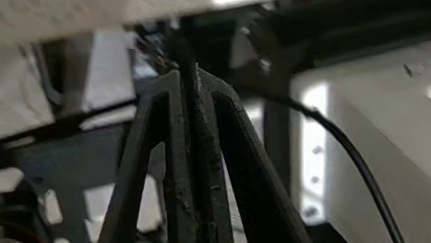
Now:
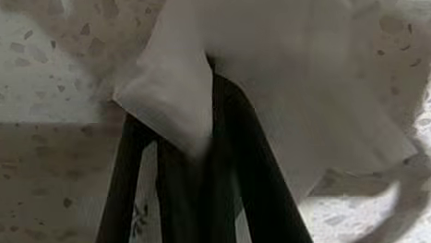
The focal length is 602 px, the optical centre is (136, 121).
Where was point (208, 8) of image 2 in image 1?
out of view
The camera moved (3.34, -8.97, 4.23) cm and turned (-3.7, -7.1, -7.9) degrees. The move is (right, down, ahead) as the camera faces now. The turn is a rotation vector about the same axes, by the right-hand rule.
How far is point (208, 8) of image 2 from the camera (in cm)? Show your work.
Same point in image 1: out of view, so can't triangulate
Depth by eye ~ 11.8 cm
